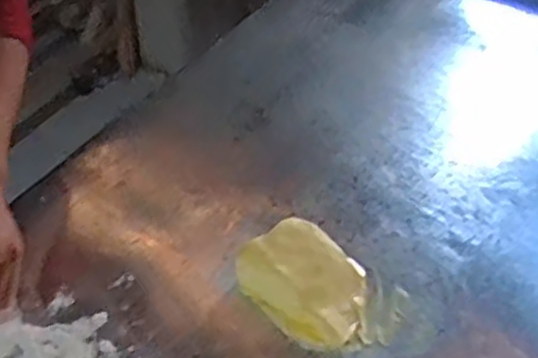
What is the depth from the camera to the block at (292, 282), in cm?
62.4
